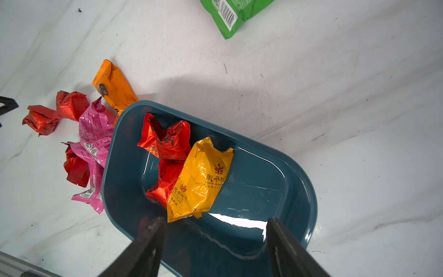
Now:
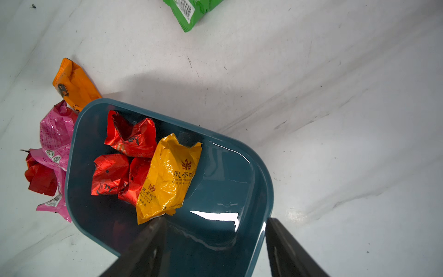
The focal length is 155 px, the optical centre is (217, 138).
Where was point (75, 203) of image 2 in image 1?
[109, 197]
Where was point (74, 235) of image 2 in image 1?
[100, 226]
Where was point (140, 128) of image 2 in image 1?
[174, 130]
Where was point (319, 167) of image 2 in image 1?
[359, 184]
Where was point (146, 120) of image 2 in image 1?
[181, 122]
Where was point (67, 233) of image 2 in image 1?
[94, 224]
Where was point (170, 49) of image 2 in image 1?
[206, 54]
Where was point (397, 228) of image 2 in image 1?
out of view
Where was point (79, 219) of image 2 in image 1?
[112, 213]
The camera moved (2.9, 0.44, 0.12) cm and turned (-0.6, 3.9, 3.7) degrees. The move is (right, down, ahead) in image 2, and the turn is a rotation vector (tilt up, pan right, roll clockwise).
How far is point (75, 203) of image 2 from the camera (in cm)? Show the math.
Match in image 1: (109, 197)
Lens distortion: small, but non-square pixels can throw off triangulation
Depth ≈ 20.5 cm
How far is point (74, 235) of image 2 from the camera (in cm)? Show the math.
Match in image 1: (100, 226)
Lens distortion: small, but non-square pixels can throw off triangulation
Depth ≈ 28.8 cm
